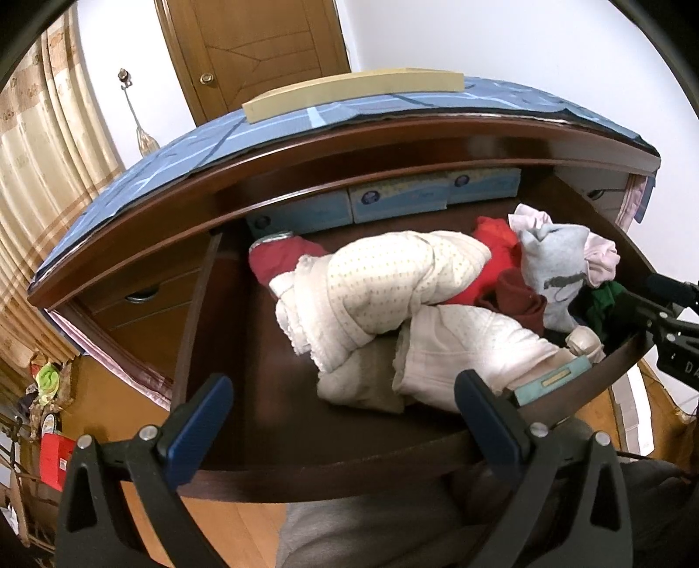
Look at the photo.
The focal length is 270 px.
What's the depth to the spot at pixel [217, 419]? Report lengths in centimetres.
About 9.0 cm.
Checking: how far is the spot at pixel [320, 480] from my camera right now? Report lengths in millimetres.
About 88 mm.
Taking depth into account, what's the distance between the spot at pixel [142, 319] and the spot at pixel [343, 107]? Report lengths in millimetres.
About 383 mm.
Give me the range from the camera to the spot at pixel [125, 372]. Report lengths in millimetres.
About 402 mm.
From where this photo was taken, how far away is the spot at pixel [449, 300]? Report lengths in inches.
About 6.8 in.
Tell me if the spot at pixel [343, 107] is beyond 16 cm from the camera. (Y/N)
Y.
